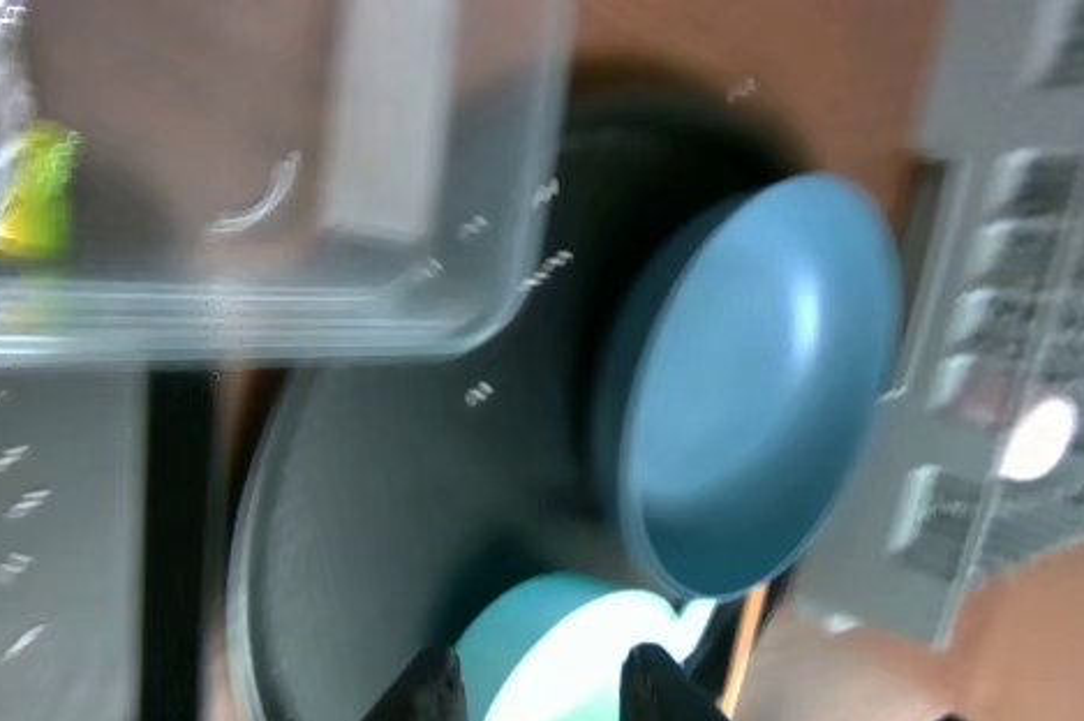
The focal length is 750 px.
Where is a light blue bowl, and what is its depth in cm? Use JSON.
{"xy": [747, 368], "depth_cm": 40.3}
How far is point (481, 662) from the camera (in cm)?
30.8
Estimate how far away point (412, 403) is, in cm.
27.6
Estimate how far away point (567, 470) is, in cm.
34.0
